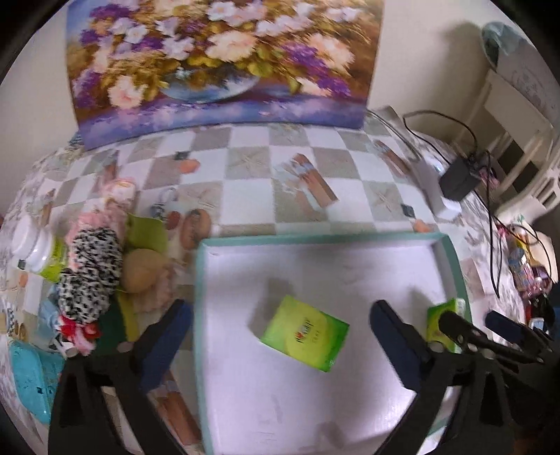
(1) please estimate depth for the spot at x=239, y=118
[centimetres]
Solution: 32.8 cm
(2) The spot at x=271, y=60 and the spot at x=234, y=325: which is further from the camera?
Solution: the spot at x=271, y=60
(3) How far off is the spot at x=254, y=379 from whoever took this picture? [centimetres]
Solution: 16.3 cm
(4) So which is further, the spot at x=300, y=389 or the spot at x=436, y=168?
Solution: the spot at x=436, y=168
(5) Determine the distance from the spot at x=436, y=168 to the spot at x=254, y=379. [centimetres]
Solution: 40.8 cm
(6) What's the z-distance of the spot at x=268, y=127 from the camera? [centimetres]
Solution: 32.9 cm
